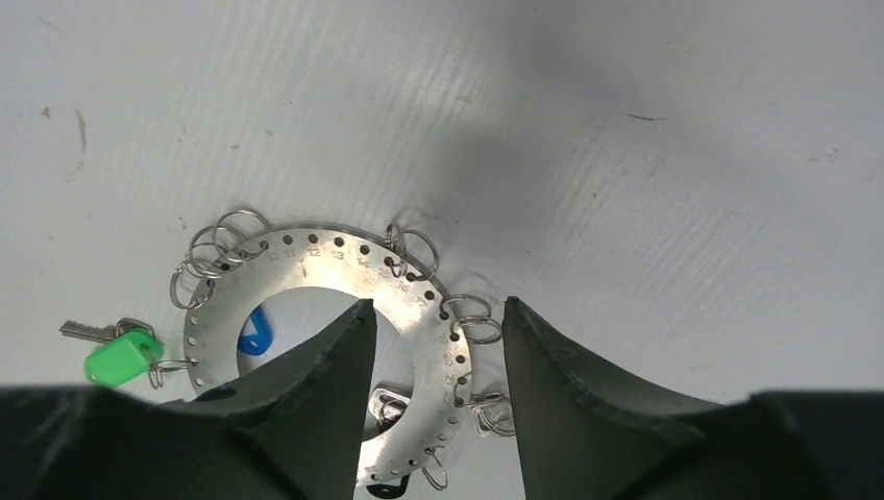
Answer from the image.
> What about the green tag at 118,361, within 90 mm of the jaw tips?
no
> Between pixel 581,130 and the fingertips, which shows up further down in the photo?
the fingertips
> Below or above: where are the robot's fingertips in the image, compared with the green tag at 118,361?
above
